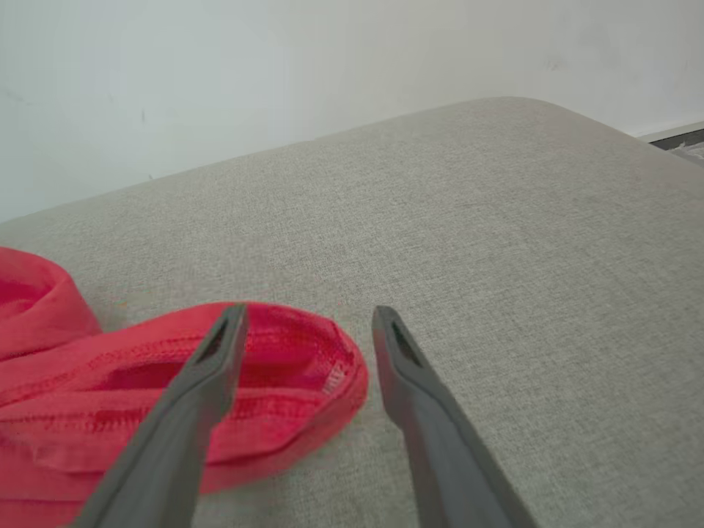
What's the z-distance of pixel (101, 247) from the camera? Looks like 0.241 m.
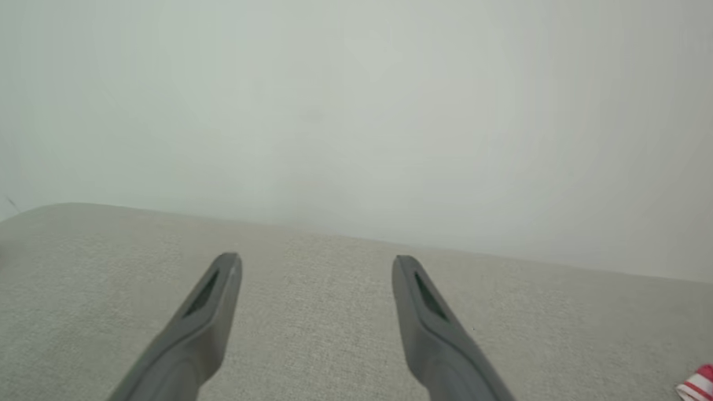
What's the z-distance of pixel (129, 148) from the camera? Looks like 0.789 m.
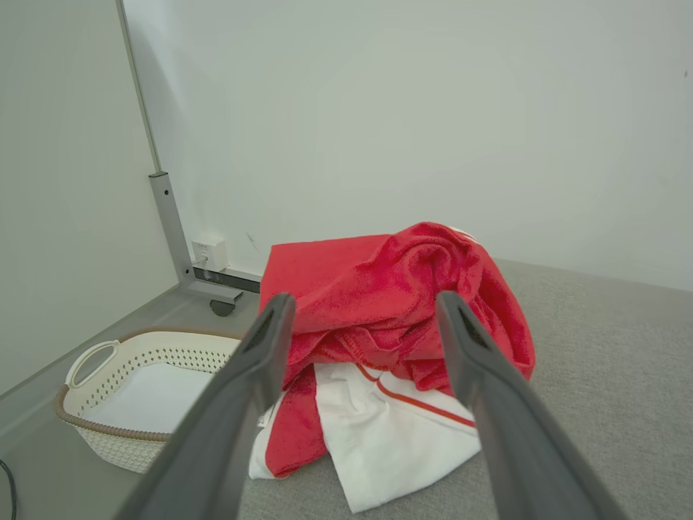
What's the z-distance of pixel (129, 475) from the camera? Looks like 0.567 m.
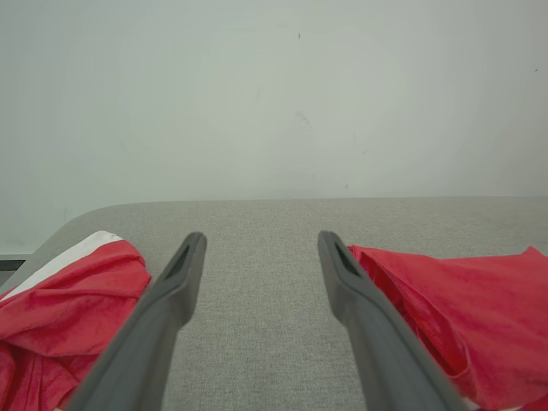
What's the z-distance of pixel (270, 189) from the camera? Looks like 0.739 m.
